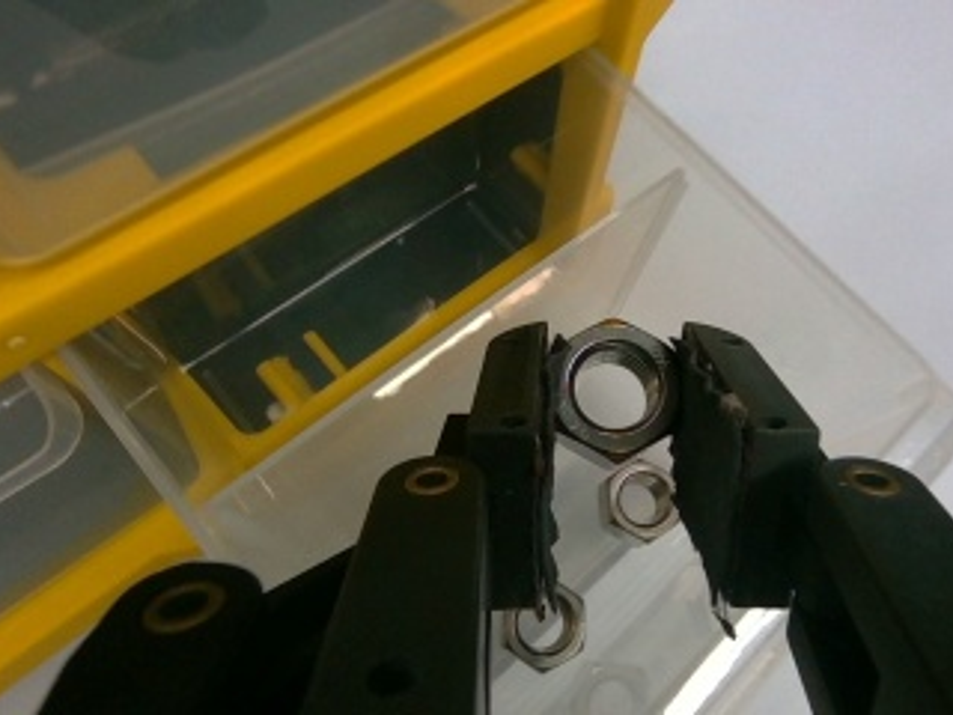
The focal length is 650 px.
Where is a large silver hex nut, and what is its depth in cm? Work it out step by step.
Location: (612, 344)
Edge pixels: (607, 320), (624, 459)
Apparent span = √((624 − 607)² + (459 − 320)²) = 140 px
Real span ≈ 2.1 cm
Distance from the camera = focal length × real span ÷ apparent span = 650 × 2.1 ÷ 140 = 9.8 cm
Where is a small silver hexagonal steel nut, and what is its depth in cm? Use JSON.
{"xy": [543, 656], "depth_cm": 15.0}
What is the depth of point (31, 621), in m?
0.157
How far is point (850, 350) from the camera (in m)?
0.134
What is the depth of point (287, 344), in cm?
19.5
